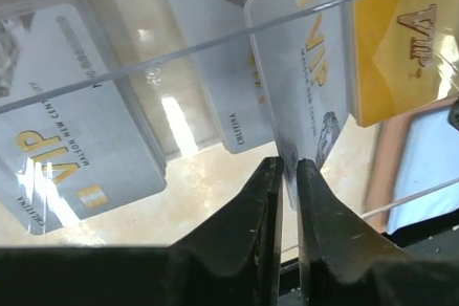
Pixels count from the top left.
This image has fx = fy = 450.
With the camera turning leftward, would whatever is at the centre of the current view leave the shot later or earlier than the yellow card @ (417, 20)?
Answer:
Later
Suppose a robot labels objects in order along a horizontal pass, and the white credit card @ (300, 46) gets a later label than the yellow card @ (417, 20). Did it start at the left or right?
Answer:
Right
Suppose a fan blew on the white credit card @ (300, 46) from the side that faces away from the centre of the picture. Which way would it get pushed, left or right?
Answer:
Left
